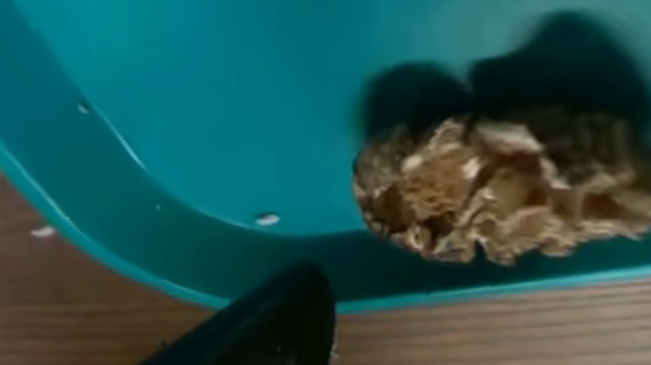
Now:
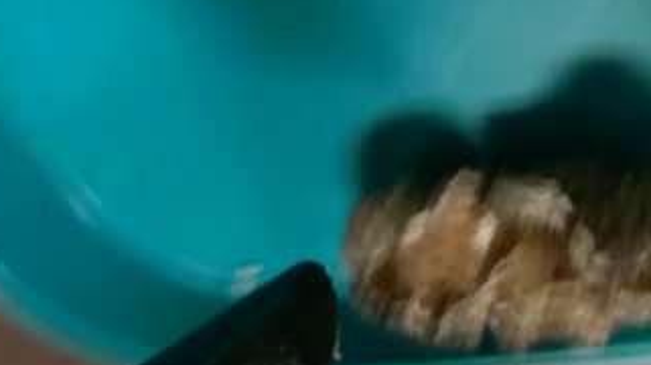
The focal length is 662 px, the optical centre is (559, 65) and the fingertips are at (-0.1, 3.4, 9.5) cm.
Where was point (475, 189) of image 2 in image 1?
[458, 136]
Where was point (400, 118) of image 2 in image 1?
[398, 69]
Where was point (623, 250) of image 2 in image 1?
[580, 178]
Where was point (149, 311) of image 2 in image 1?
[186, 246]
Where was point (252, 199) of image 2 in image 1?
[273, 149]
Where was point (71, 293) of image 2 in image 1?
[121, 233]
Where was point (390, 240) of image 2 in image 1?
[388, 181]
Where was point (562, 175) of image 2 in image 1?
[529, 121]
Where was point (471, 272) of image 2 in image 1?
[459, 202]
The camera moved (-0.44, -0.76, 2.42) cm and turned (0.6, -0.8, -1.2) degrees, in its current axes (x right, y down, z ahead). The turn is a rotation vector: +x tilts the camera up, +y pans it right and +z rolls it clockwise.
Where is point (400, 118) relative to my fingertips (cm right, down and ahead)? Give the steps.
In image 1: (398, 69)
Lens distortion: small
Without the rotation = (398, 69) rotated by (-0.6, 0.8, 1.2) degrees = (408, 73)
Shift in y = 73 - 118 = -45 px
Pixels from centre = 73 - 65 = 8 px
Depth = (focal length * move down - pixels from centre * move ahead) / shift = (662 * (-0.76) - 8 * 2.42) / (-45) = (-503.12 - 19.36) / (-45) = -522.48 / (-45) = 11.6 cm
Right of the camera = (x - centre x) * depth / focal length = (400 - 559) * 11.6 / 662 = -2.8 cm
Down from the camera = (y - centre y) * depth / focal length = (118 - 65) * 11.6 / 662 = 0.9 cm
Offset = (right, down, depth) - fingertips = (-2.8, 0.9, 11.6) - (-0.1, 3.4, 9.5) = (-2.7, -2.5, 2.1) cm
Between the fingers? no
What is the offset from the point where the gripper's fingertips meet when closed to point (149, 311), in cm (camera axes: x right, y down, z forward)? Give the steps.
In image 1: (186, 246)
Lens distortion: small
Without the rotation = (186, 246) rotated by (-0.6, 0.8, 1.2) degrees = (193, 244)
Shift in y = 244 - 311 = -67 px
Pixels from centre = 244 - 65 = 179 px
Depth = (focal length * move down - pixels from centre * move ahead) / shift = (662 * (-0.76) - 179 * 2.42) / (-67) = (-503.12 - 433.18) / (-67) = -936.3 / (-67) = 14.0 cm
Right of the camera: about -8.8 cm
Down from the camera: about 5.3 cm
Offset = (right, down, depth) - fingertips = (-8.8, 5.3, 14.0) - (-0.1, 3.4, 9.5) = (-8.7, 1.9, 4.5) cm
Between the fingers? no
